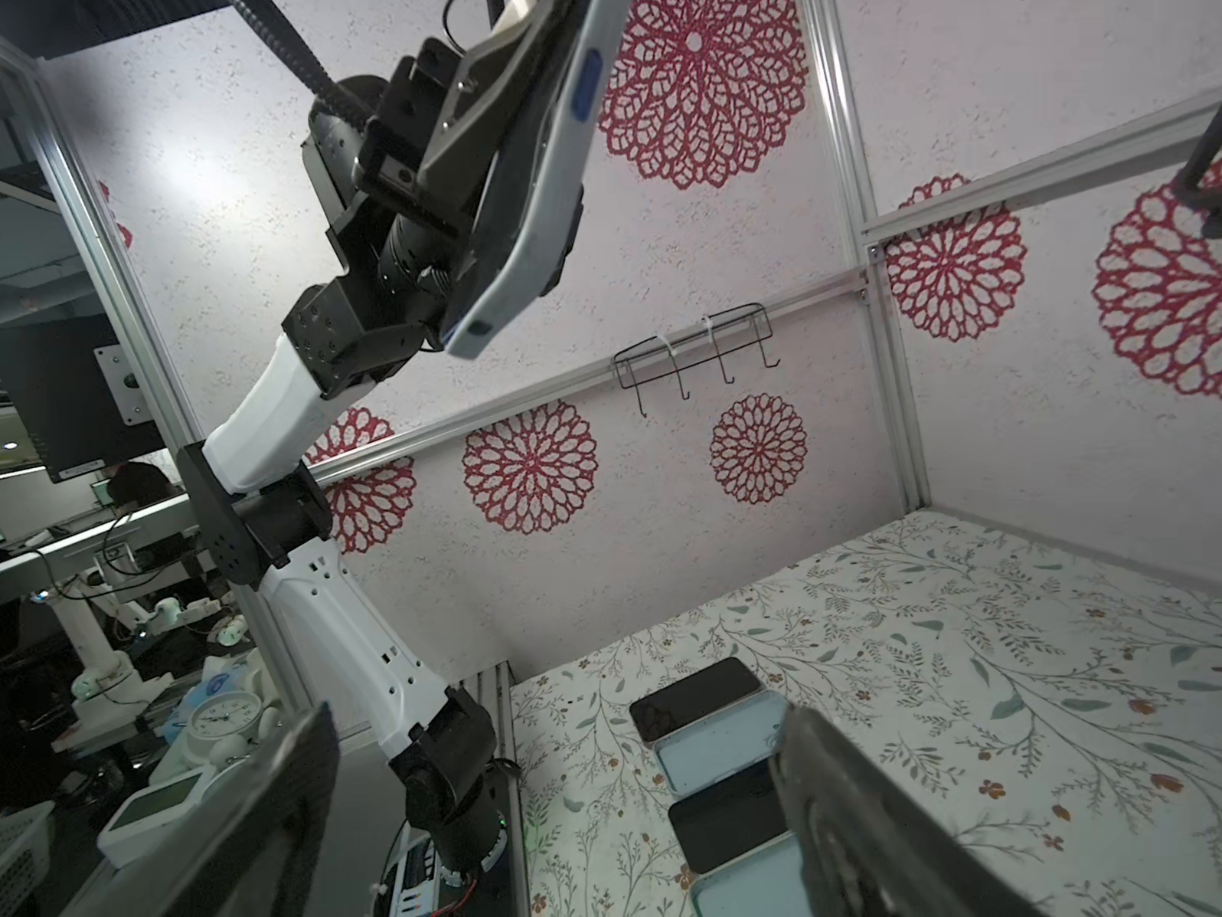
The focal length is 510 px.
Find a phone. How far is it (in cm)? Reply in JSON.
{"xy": [726, 682], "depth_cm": 60.5}
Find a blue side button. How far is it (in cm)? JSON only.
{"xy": [588, 82], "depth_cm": 12.9}
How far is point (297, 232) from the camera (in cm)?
70.3
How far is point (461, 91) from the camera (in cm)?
21.3
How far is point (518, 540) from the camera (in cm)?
80.5
